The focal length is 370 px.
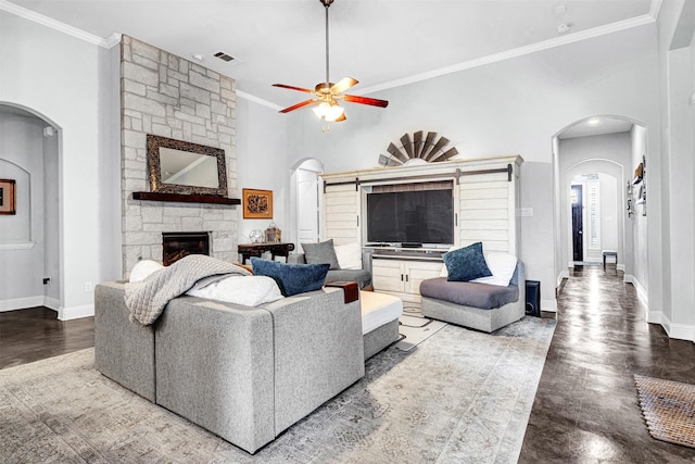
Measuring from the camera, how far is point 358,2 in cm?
370

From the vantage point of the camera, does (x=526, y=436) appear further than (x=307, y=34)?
No

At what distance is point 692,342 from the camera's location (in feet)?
11.1

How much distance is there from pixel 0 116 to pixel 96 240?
2.33 meters

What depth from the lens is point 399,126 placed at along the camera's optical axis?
5738mm

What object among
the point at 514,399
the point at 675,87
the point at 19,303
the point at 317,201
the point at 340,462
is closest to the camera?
the point at 340,462

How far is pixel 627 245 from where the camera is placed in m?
7.09

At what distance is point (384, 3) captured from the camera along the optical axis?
12.3ft

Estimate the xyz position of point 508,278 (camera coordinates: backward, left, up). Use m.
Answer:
(-4.05, -1.78, -0.52)

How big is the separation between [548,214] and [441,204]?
1321 mm

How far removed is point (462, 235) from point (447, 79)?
230cm

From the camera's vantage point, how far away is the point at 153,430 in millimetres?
1985

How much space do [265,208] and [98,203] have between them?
257cm

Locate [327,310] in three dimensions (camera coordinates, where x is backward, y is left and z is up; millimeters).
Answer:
(-2188, 120, -467)

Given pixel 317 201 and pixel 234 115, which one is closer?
pixel 234 115

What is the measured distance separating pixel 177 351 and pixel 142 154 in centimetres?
342

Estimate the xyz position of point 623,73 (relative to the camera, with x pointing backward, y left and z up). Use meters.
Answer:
(-4.19, -3.16, 1.81)

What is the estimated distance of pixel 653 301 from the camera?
159 inches

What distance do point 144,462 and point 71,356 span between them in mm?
1980

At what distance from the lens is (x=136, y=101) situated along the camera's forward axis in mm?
4512

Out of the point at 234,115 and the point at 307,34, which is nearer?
the point at 307,34

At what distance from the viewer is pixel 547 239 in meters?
4.63

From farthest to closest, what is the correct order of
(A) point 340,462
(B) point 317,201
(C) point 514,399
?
1. (B) point 317,201
2. (C) point 514,399
3. (A) point 340,462
